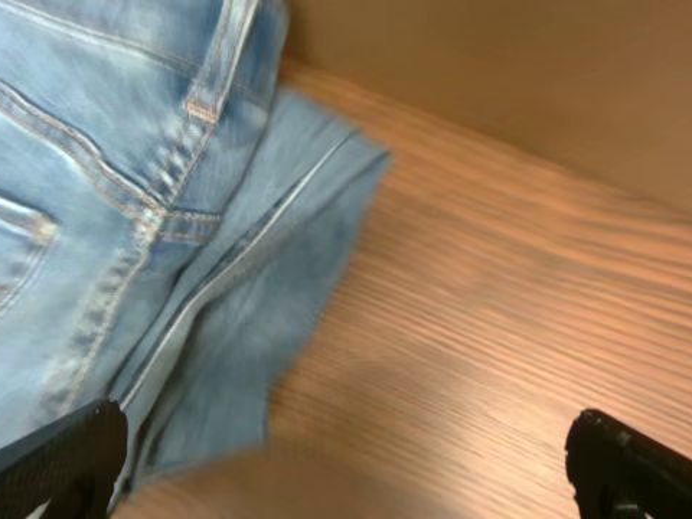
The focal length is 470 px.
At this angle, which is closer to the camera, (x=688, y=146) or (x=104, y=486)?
(x=104, y=486)

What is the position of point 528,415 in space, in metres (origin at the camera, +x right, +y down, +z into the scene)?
(0.079, 0.067, 0.200)

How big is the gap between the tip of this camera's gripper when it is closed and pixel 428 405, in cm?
11.7

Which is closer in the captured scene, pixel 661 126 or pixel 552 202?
pixel 661 126

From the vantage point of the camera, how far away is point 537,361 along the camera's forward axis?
0.206m

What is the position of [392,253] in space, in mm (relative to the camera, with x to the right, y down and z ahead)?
(22, -3, 221)

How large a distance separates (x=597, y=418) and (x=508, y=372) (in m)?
0.123

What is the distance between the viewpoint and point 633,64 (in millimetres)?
150

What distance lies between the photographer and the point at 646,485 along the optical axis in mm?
71

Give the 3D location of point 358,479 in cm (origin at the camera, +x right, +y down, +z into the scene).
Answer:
(0.5, 9.3, 19.6)

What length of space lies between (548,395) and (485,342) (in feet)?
0.114

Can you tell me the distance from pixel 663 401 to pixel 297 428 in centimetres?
15.9

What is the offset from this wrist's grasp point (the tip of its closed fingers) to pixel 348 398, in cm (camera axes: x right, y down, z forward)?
(0.1, 2.7, 11.0)

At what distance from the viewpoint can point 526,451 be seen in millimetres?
196

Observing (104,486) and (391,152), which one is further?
(391,152)

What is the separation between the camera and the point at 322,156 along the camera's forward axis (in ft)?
0.772

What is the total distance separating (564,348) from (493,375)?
1.35 inches

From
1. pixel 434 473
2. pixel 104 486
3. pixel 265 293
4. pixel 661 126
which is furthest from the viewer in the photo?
pixel 265 293

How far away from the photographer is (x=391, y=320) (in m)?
0.213

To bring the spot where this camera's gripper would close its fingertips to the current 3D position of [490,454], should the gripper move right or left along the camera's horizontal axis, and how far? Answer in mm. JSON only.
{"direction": "right", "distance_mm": 61}

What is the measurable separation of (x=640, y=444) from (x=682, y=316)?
17.0 centimetres

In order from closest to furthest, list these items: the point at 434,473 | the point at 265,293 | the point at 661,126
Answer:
the point at 661,126 → the point at 434,473 → the point at 265,293

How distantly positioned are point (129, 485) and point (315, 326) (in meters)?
0.103

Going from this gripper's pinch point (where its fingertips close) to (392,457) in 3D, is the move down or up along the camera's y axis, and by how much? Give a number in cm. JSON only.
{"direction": "down", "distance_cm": 5.0}

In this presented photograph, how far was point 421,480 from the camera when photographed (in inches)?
7.68

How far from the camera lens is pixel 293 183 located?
0.757 feet

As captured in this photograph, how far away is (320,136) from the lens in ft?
0.781
